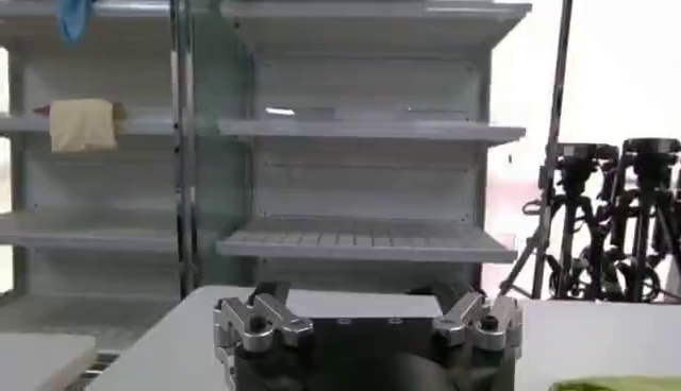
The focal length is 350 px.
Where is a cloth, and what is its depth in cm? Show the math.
Location: (81, 117)
Opposite edges: (50, 127), (113, 123)
Apparent size = √((113 - 50)² + (127 - 123)²) = 63 px
Actual size ≈ 18.4 cm
Distance from the camera = focal length · actual size / apparent size = 350 · 18.4 / 63 = 102.2 cm
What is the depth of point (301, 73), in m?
1.377
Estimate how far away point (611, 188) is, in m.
1.005
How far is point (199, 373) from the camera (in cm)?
36.6
